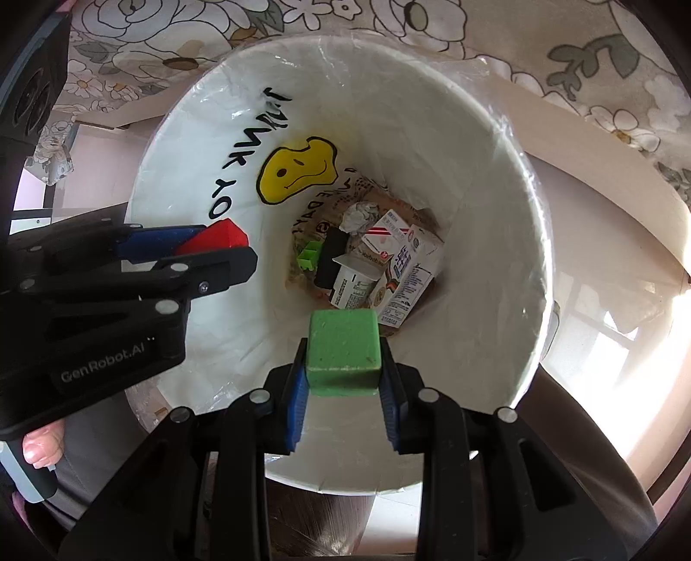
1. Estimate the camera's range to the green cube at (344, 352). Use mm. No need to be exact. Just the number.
97
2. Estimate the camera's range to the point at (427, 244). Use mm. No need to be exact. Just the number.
274
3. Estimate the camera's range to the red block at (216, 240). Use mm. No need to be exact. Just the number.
121
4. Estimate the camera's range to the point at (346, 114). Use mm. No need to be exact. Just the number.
146
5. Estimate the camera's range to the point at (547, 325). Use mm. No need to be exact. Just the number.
71
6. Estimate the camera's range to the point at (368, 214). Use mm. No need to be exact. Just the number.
320
